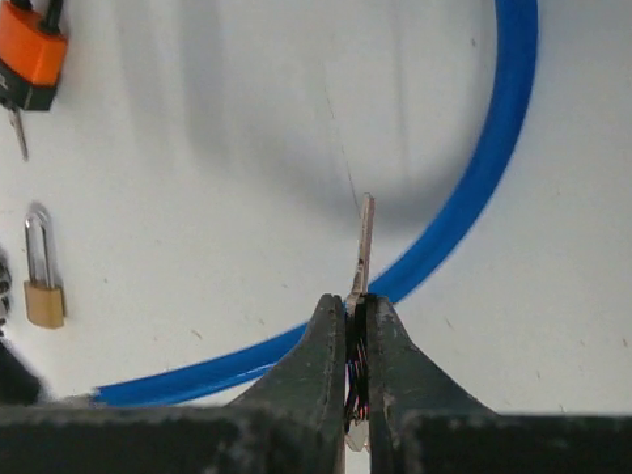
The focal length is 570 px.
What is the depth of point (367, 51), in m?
0.208
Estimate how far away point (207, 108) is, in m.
0.255
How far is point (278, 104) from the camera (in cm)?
23.4
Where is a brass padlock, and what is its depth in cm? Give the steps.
Location: (43, 288)
Edges: (34, 205), (47, 327)
Apparent size = √((47 − 34)² + (327 − 205)²) = 123 px
Actual size ≈ 7.8 cm
Distance from the camera = focal length × actual size / apparent size = 570 × 7.8 / 123 = 36.1 cm
